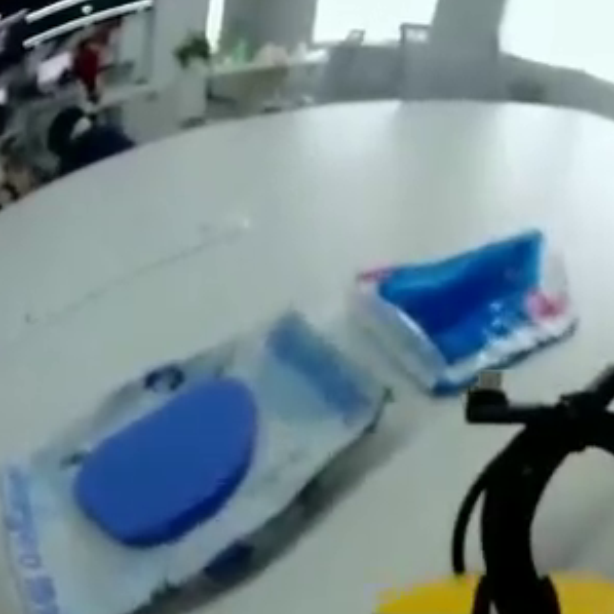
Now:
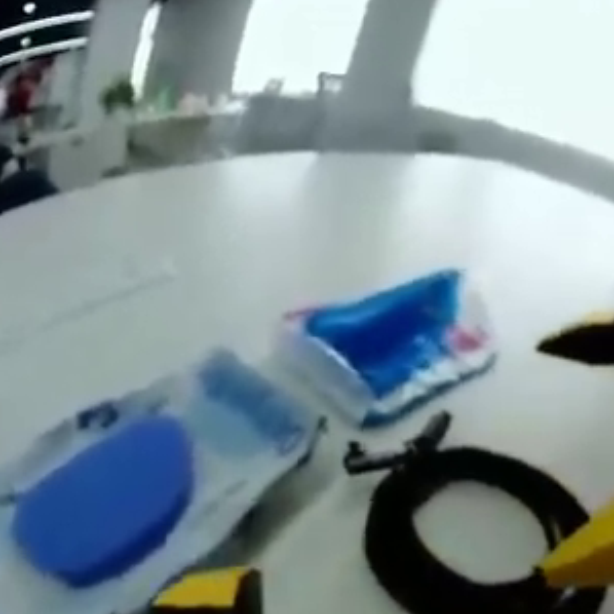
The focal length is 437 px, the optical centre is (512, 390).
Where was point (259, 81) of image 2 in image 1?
[341, 30]
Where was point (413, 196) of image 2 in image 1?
[499, 148]
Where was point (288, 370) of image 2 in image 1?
[359, 334]
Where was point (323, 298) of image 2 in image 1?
[400, 258]
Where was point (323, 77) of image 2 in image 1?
[405, 27]
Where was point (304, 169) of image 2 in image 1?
[386, 119]
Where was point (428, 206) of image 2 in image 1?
[514, 159]
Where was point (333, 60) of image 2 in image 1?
[416, 10]
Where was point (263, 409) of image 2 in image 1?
[330, 375]
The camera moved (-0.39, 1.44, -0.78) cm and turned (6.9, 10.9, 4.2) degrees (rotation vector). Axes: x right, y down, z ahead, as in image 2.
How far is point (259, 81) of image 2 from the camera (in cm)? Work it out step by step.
Same point in image 1: (341, 30)
Lens distortion: too large to triangulate
Depth ≈ 264.0 cm
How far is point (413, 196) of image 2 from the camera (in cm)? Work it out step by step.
Same point in image 1: (499, 148)
Lens distortion: too large to triangulate
Depth ≈ 71.3 cm
